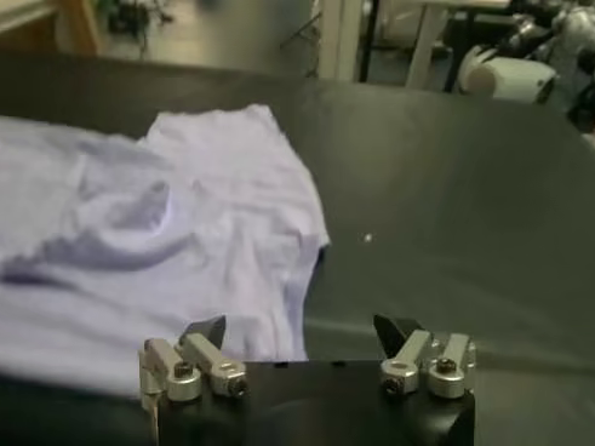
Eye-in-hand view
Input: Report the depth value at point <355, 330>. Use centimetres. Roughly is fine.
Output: About 29 centimetres
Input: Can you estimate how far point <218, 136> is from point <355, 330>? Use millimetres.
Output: About 306 millimetres
